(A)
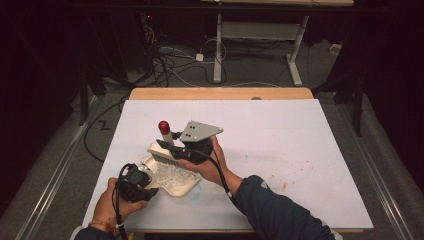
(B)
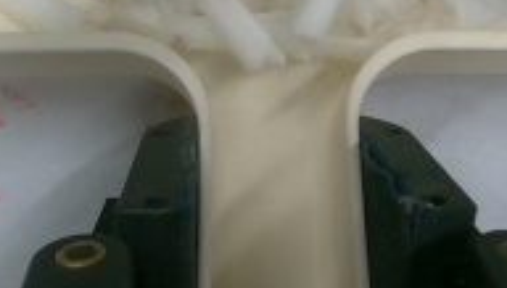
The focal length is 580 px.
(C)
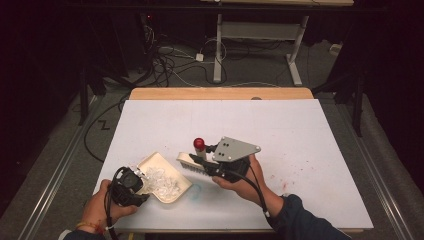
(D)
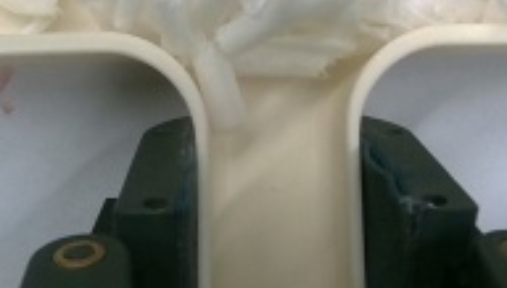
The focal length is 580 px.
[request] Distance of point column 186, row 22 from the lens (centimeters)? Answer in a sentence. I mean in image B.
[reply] It's 10.5 centimetres away.
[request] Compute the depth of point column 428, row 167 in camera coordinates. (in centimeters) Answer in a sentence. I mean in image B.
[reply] It's about 8.2 centimetres away.
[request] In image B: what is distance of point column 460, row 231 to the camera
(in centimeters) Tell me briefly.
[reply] About 7.2 centimetres.
